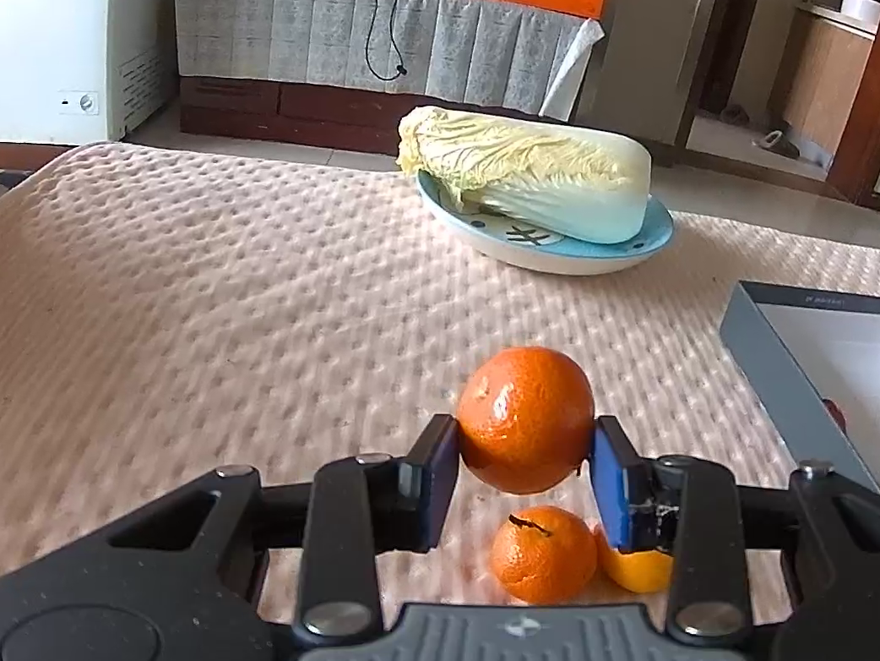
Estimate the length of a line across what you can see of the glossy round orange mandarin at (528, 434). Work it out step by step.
True size ≈ 3.6 cm
Endpoints: (515, 347), (538, 494)
Apparent size = √((538 − 515)² + (494 − 347)²) = 149 px
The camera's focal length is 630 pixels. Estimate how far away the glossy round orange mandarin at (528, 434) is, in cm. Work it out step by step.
Depth = focal length × true size / apparent size = 630 × 3.6 / 149 = 15.2 cm
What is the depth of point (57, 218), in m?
0.365
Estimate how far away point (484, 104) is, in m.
1.744
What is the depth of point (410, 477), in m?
0.107
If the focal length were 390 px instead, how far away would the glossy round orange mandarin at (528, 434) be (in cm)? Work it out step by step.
Depth = focal length × true size / apparent size = 390 × 3.6 / 149 = 9.4 cm
